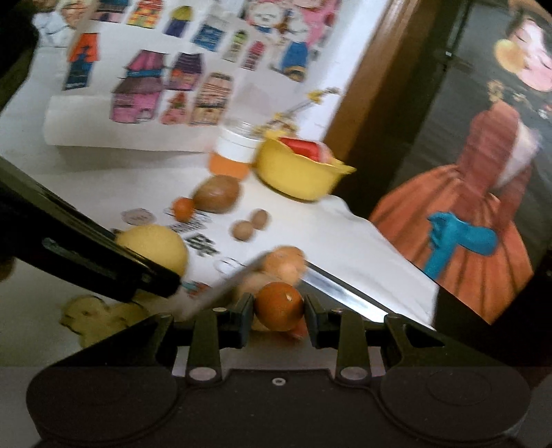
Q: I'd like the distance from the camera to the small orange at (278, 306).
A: 14.1 cm
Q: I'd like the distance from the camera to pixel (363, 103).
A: 54.8 cm
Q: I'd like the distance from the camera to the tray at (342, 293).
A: 29.5 cm
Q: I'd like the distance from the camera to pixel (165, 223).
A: 28.7 cm
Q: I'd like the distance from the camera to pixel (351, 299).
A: 29.2 cm
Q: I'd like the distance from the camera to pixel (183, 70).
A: 30.6 cm
